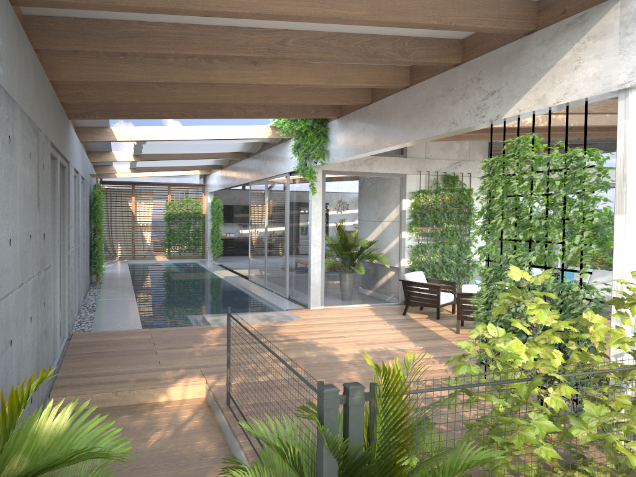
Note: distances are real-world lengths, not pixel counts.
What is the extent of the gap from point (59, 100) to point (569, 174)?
18.7 feet

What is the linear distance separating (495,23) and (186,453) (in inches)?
174

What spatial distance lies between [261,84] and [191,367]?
336 cm

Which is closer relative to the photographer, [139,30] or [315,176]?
[139,30]

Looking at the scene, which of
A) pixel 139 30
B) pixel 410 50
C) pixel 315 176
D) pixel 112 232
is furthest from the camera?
pixel 112 232

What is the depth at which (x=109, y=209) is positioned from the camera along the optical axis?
879 inches

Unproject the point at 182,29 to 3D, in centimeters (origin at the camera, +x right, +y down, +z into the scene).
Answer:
(-120, -186, 491)

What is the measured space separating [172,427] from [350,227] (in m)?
6.42

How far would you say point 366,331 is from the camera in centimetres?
850

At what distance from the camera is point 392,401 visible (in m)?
2.67

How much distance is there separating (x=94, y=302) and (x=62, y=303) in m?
3.84

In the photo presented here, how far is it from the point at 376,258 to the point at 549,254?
6.16 m

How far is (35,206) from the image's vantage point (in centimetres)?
447

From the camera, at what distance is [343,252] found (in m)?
10.8

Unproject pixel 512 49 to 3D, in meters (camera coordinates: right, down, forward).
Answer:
(1.81, -1.76, 5.13)

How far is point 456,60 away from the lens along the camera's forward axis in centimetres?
589

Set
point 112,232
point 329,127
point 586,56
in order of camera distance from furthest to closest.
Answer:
point 112,232 → point 329,127 → point 586,56

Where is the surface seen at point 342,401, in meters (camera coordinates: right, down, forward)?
(0.12, 0.80, 2.70)

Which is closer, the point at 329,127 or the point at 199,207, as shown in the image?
the point at 329,127

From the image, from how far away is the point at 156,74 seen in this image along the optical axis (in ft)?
19.4

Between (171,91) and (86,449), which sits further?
(171,91)

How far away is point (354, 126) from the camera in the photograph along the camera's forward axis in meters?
8.53

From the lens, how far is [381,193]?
1099 centimetres
